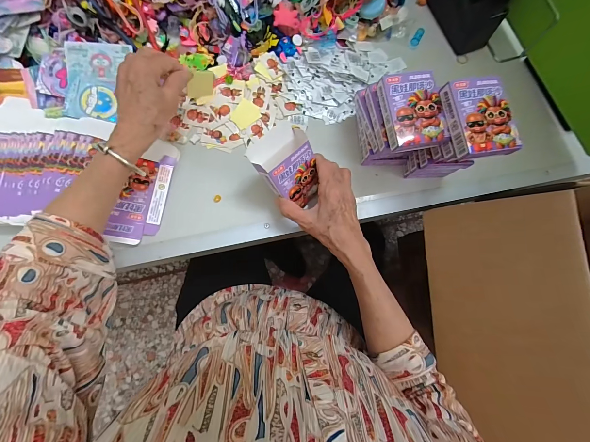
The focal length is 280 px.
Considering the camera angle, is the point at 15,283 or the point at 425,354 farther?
the point at 425,354

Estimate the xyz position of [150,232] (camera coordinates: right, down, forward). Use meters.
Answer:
(-0.204, 0.017, 0.392)

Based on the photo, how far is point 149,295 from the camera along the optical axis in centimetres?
98.2

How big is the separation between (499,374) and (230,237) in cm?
41.9

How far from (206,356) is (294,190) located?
0.718 feet

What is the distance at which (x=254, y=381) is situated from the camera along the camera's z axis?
0.783 feet

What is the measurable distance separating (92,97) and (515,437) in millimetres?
758

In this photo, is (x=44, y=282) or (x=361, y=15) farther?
(x=361, y=15)

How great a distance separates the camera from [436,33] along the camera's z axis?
494 millimetres

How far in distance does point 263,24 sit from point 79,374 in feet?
1.675

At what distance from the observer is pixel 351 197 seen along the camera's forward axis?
364mm

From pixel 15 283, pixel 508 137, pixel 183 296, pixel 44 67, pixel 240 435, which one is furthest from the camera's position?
pixel 183 296

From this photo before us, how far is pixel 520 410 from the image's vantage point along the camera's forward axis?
36.4 centimetres

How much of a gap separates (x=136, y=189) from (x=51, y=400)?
0.263 metres

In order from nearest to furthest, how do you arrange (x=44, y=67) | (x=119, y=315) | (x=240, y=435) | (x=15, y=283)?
(x=240, y=435) → (x=15, y=283) → (x=44, y=67) → (x=119, y=315)

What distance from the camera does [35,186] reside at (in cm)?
36.2

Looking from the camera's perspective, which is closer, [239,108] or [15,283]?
[15,283]

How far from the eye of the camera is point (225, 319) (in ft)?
1.324

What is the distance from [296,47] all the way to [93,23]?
0.302 metres

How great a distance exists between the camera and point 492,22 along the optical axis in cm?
45.2

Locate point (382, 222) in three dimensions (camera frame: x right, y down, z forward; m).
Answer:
(0.345, 0.007, 1.104)

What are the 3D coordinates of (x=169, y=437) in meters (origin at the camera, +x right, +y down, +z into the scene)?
(-0.080, 0.139, 0.179)

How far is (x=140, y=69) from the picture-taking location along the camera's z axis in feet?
0.994
